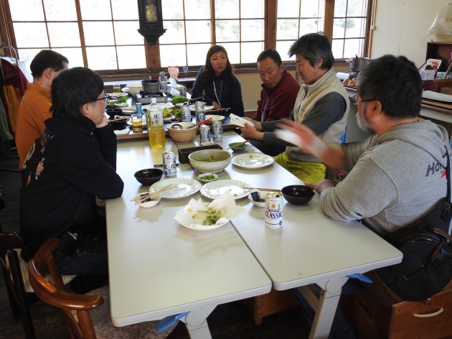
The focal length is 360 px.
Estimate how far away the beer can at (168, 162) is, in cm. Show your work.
Opposite edges: (169, 150), (170, 177)
Physical size across the line of sight ≈ 13.6 cm
Apparent size = √((170 − 169)² + (177 − 150)²) = 27 px
Depth = focal length × physical size / apparent size = 360 × 13.6 / 27 = 181.3 cm
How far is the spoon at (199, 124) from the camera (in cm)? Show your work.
Opposite edges: (171, 128), (212, 121)
Physical size across the line of sight ≈ 29.4 cm
Apparent size = √((212 − 171)² + (128 − 121)²) = 42 px
Depth = focal length × physical size / apparent size = 360 × 29.4 / 42 = 252.0 cm
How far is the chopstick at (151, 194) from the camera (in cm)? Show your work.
Opposite edges: (131, 201), (175, 185)
Physical size across the line of sight ≈ 19.6 cm
Apparent size = √((175 − 131)² + (201 − 185)²) = 47 px
Depth = focal length × physical size / apparent size = 360 × 19.6 / 47 = 150.1 cm
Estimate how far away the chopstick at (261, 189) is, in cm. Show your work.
Opposite edges: (242, 188), (280, 190)
Physical size across the line of sight ≈ 17.3 cm
Apparent size = √((280 − 242)² + (190 − 188)²) = 38 px
Depth = focal length × physical size / apparent size = 360 × 17.3 / 38 = 163.9 cm
